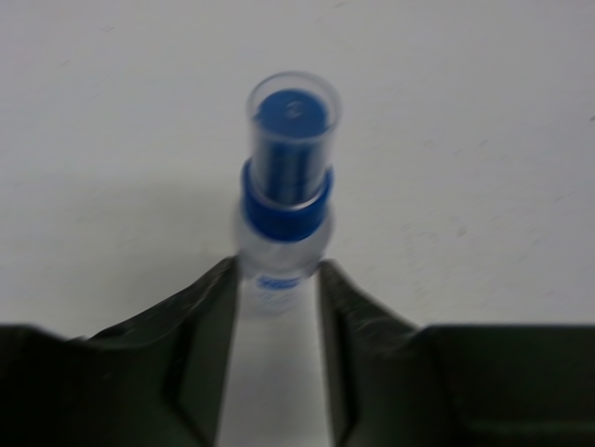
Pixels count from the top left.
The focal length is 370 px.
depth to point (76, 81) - 226mm.
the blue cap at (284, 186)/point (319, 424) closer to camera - The blue cap at (284, 186).
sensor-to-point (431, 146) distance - 227mm.
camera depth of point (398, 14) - 273mm.
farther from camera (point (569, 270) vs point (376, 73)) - Point (376, 73).
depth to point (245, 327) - 177mm.
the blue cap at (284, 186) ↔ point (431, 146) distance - 174mm.
